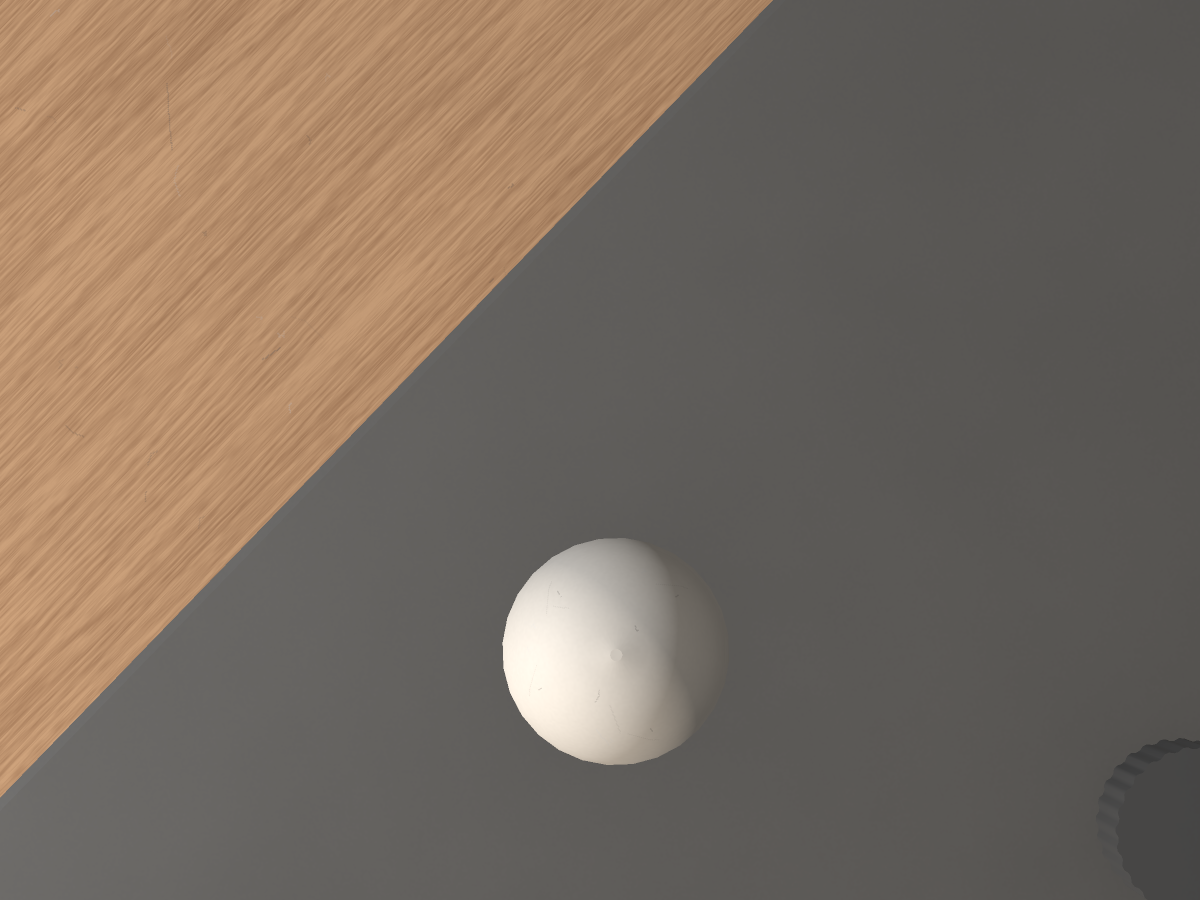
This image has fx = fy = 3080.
Judging from the image, how far is the spot at x=799, y=583 from the ball at x=615, y=651 in cm? Answer in JSON. -> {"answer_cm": 5.7}
camera to the spot at x=738, y=733 distance pls
Use cm. Answer in JSON. -> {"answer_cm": 60.3}
Using depth, how far is the spot at x=738, y=733 from the spot at x=554, y=720 in cm? Answer in JSON. -> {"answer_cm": 5.0}
